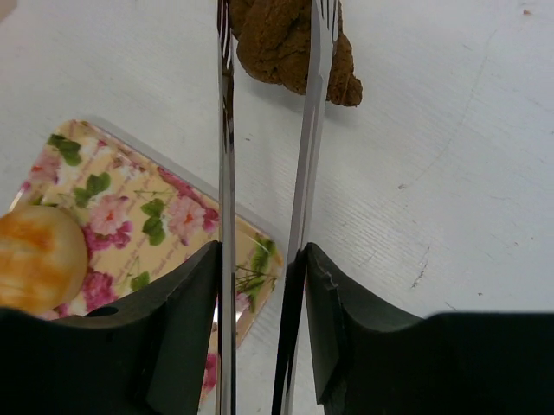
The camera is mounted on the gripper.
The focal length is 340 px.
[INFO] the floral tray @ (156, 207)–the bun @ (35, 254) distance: 0.087 meters
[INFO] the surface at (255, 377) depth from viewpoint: 0.264 meters
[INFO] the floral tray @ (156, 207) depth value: 0.270 meters
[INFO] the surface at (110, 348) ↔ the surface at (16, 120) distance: 0.326 meters
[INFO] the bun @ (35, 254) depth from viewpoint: 0.232 meters
